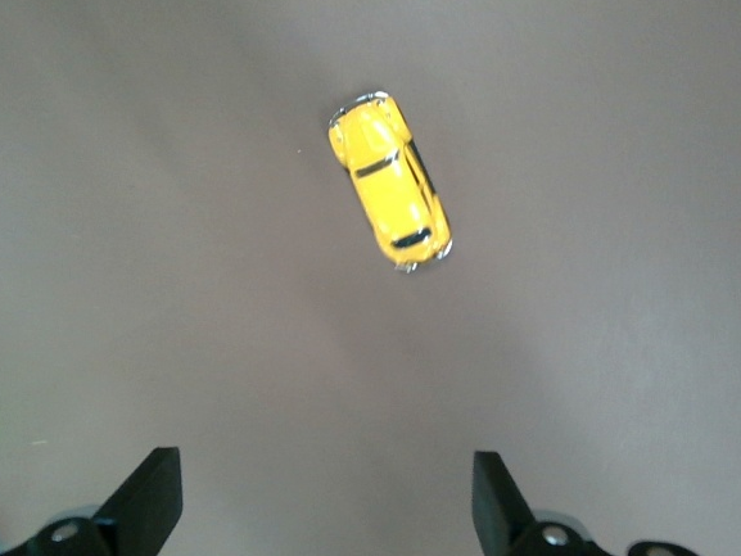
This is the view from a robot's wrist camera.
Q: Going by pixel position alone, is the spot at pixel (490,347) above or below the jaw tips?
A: above
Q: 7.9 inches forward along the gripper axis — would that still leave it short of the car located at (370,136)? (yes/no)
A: no
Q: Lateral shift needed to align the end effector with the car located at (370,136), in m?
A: right: 0.016 meters
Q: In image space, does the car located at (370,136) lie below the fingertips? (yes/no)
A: no
